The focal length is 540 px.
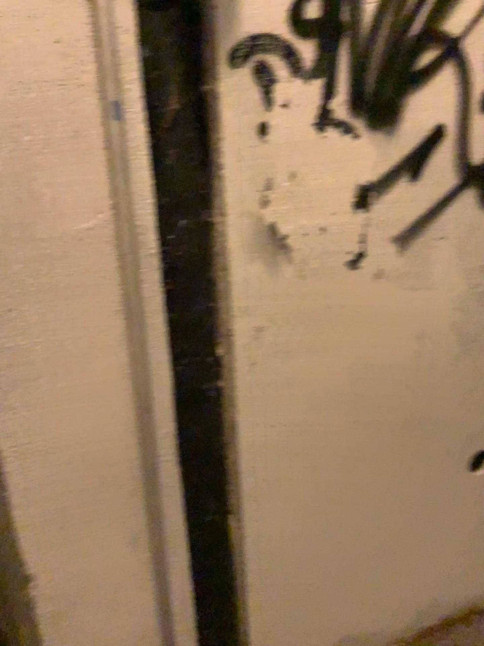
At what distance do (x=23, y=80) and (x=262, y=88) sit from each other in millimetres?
383

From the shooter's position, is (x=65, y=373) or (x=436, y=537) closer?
(x=65, y=373)

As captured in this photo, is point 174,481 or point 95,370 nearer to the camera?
point 95,370

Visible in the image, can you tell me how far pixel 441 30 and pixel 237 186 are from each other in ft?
1.71

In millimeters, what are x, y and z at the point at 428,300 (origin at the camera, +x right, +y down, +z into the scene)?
(415, -34, 1190)

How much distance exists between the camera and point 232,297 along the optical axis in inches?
40.0

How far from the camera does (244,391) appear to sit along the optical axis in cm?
109

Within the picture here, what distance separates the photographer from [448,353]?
1255mm

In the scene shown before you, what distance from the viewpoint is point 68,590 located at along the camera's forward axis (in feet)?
3.39

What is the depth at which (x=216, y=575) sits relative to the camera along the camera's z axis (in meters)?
1.21

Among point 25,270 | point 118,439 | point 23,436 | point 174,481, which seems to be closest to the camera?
point 25,270

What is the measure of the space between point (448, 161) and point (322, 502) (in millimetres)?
808

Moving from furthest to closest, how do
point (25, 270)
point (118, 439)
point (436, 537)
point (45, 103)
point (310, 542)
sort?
point (436, 537), point (310, 542), point (118, 439), point (25, 270), point (45, 103)

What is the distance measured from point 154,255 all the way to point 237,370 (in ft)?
0.95

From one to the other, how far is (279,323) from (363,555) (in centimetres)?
72

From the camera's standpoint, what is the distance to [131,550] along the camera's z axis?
41.7 inches

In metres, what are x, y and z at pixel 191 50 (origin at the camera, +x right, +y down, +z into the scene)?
(-0.08, -0.45, 0.92)

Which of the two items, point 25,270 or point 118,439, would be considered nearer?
point 25,270

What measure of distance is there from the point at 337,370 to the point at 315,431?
0.47ft

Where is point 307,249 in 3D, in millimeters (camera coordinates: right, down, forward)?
(130, -128, 1047)

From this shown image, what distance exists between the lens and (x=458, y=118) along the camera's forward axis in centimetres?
107

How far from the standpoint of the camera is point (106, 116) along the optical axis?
81 cm

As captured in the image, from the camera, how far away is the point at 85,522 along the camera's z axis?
3.30 ft
